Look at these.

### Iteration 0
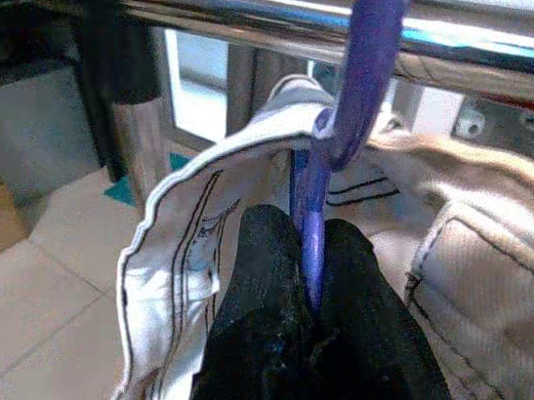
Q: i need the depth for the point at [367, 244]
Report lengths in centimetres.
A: About 8.1 centimeters from the camera.

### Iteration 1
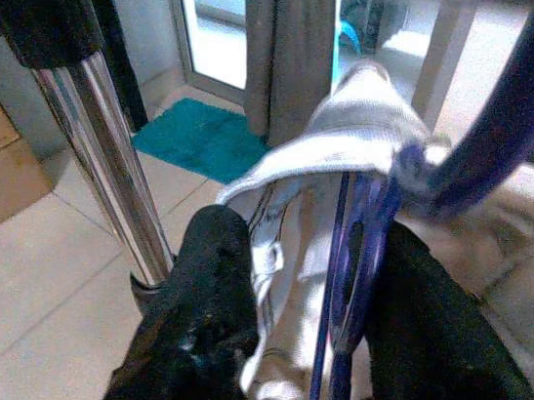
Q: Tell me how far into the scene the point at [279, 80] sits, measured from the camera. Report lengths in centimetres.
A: Maybe 104.8 centimeters.
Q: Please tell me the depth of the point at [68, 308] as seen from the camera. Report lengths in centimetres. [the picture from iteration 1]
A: Depth: 98.9 centimeters.
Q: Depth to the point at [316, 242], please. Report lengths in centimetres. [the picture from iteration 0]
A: It's 7.7 centimeters away.
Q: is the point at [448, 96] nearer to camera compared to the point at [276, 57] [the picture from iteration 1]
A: Yep.
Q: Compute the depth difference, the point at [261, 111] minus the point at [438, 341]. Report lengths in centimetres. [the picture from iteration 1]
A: 109.2 centimeters behind.
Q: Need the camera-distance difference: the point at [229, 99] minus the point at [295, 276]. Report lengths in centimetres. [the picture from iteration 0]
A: Around 103.2 centimeters deeper.
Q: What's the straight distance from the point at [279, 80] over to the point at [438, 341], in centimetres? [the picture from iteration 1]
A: Somewhere around 104.4 centimeters.
